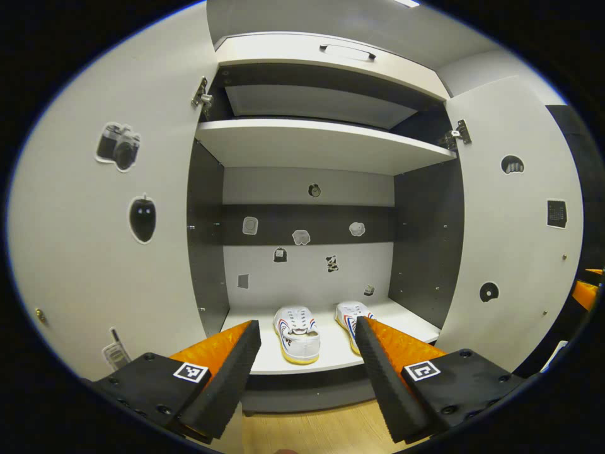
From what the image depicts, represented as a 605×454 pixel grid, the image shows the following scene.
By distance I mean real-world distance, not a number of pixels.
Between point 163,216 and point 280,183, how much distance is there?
377 millimetres

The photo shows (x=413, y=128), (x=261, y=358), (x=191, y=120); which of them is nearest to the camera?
(x=191, y=120)

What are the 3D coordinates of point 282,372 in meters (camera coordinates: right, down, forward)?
(-0.037, 0.290, 0.264)

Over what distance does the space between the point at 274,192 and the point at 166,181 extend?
1.164 ft

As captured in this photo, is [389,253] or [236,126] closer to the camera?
[236,126]

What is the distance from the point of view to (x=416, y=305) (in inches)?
17.53

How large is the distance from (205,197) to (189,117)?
190 millimetres

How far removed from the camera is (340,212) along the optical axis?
55.9cm

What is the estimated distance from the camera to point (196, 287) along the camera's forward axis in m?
0.287

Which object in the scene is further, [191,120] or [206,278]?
[206,278]

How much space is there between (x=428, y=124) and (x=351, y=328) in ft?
1.916

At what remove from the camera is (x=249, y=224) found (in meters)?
0.519

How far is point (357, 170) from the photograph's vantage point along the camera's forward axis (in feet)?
1.778

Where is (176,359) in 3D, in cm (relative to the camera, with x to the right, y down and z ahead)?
(-7.1, 8.3, 7.1)

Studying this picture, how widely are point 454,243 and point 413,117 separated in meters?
0.398

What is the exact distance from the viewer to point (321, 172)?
21.37 inches

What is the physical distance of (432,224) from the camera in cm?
41.2

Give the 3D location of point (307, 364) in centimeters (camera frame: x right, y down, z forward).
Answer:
(0.8, 27.9, 28.3)

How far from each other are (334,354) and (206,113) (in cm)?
55.1

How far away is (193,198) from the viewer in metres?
0.288

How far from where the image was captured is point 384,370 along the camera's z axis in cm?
7.0

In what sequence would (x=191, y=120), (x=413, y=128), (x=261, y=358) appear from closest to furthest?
(x=191, y=120), (x=261, y=358), (x=413, y=128)

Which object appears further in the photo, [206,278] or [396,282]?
[396,282]
